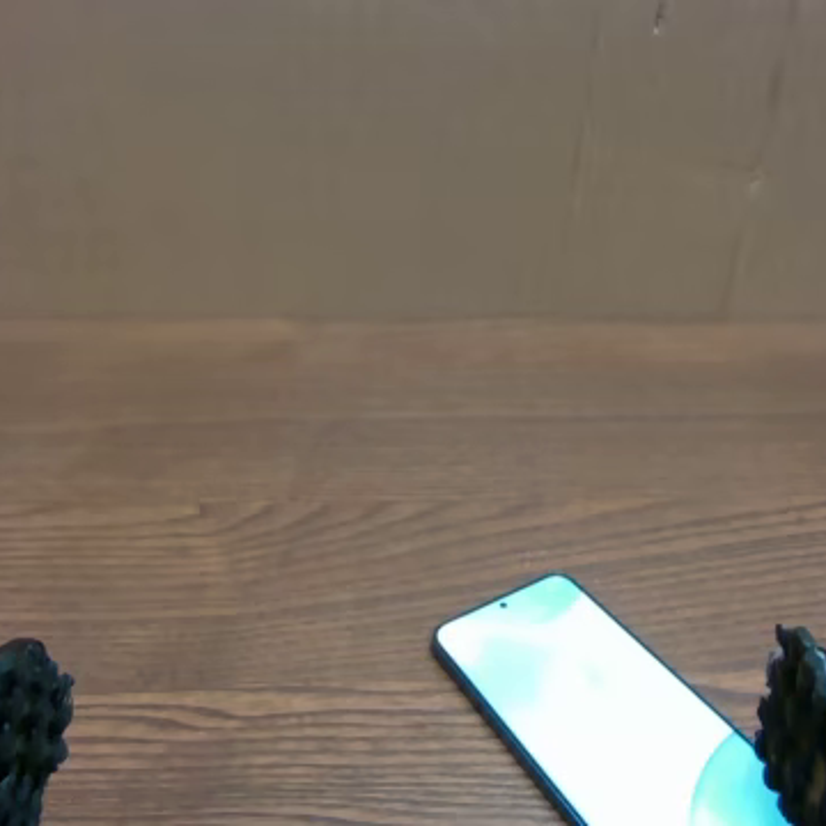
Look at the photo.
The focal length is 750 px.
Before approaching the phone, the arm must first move 7.8cm right and 15.6cm down.
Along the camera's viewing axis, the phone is 26.7cm out.
